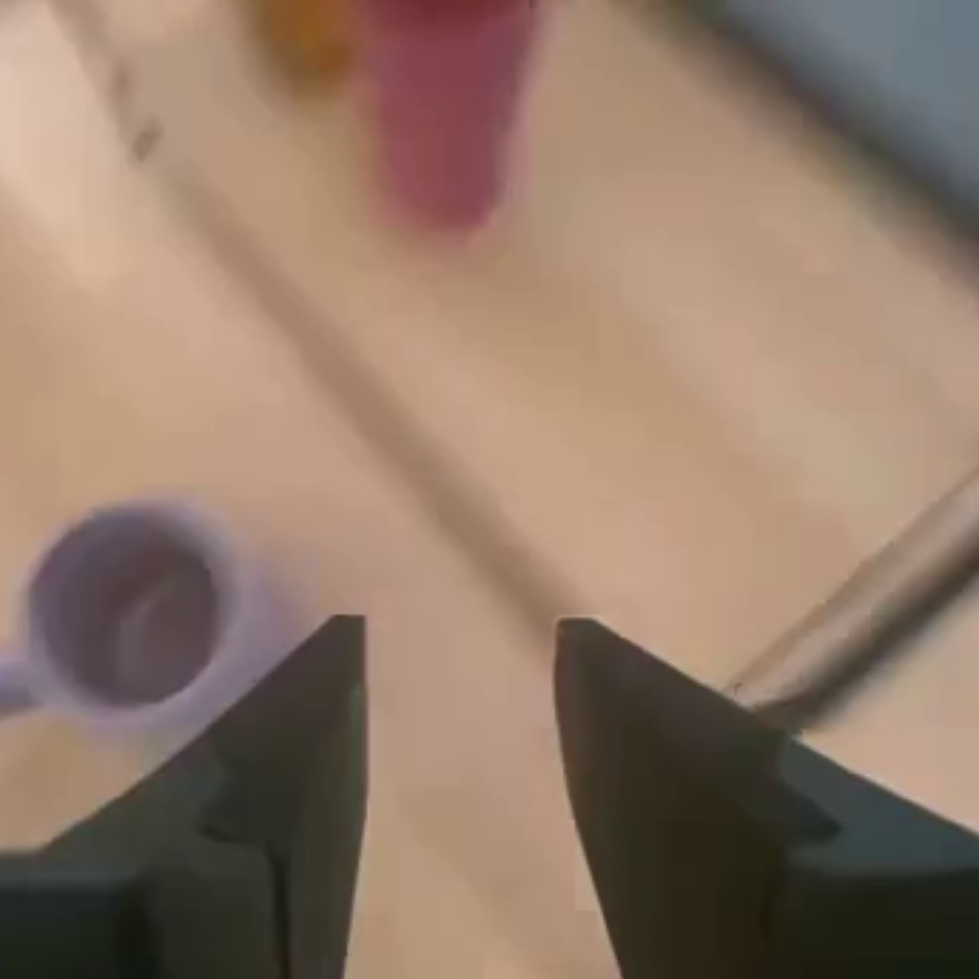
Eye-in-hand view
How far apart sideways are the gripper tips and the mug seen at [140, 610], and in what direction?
Maybe 0.124 meters left.

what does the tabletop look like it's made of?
Light wood or wood-look laminate

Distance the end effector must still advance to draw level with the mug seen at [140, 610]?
Something like 0.287 meters.

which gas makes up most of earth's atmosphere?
Nitrogen

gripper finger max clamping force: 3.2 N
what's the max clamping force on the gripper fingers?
3.2 N

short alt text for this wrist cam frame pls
Gripper over a table with a purple mug

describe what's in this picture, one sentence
A blurry view past two dark gripper fingers shows a light tabletop with a purple mug on the left, a pink object and an orange one at the top, and a shiny metallic bar on the right.

